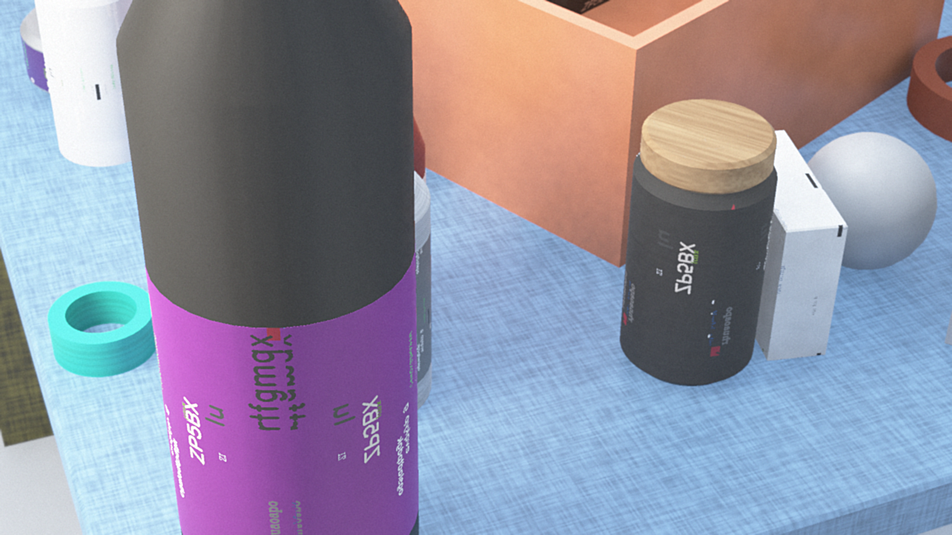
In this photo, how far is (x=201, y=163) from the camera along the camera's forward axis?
0.453m

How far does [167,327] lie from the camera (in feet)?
1.653

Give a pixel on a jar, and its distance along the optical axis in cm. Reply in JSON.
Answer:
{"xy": [698, 241], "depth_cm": 65.4}

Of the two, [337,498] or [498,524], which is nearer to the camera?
[337,498]

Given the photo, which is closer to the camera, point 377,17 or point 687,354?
point 377,17

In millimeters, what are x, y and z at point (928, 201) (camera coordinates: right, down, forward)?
(213, -31, 747)

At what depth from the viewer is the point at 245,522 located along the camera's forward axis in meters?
0.534

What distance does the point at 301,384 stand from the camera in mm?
498

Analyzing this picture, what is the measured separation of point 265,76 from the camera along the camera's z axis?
438 mm

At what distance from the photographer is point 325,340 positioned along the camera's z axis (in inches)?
19.34

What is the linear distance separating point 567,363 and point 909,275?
185 millimetres

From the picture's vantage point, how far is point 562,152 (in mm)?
773

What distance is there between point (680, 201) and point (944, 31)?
421mm

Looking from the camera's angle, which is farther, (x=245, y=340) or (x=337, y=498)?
(x=337, y=498)

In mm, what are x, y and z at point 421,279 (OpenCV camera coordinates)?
(-23, 5, 654)

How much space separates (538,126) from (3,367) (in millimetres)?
906

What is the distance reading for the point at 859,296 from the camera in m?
0.763

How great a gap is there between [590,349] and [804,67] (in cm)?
21.8
